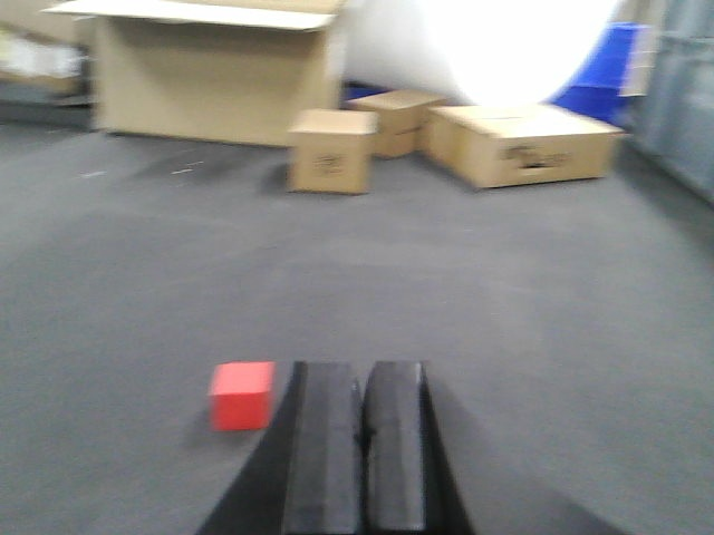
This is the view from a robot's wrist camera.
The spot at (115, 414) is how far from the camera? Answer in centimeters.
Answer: That's 41.9 cm.
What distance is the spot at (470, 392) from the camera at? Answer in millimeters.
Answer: Close to 457 mm.
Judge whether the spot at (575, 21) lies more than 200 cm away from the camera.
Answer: No
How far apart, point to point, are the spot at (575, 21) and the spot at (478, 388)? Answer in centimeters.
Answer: Straight line: 107.6 cm.
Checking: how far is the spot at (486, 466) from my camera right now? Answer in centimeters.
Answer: Maybe 8.4 cm.
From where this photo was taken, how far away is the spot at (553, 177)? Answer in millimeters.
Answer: Looks like 951 mm.
